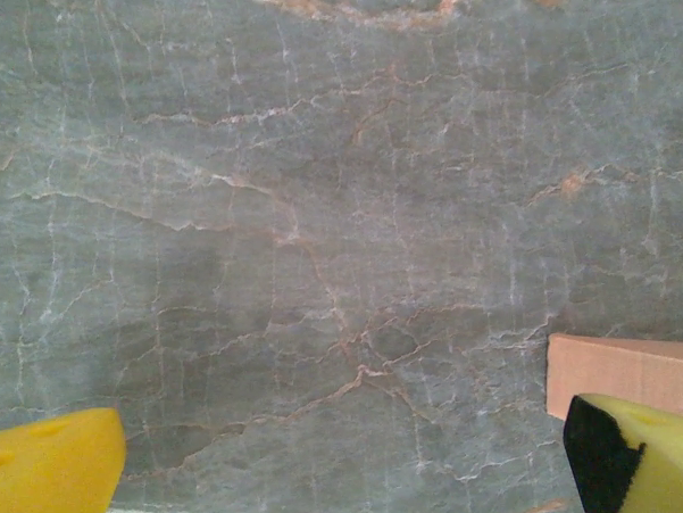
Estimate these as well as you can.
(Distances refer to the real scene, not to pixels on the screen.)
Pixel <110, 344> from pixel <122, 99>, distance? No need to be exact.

Approx. 93 mm

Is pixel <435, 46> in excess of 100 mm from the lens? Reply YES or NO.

YES

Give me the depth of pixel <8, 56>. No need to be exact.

Approx. 157 mm

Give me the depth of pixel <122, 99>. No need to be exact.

Approx. 169 mm

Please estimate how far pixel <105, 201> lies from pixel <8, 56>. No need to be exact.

Approx. 60 mm

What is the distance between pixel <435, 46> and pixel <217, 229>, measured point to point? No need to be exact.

Approx. 137 mm

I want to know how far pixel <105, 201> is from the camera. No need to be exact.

Approx. 166 mm

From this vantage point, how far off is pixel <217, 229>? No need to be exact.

Approx. 179 mm

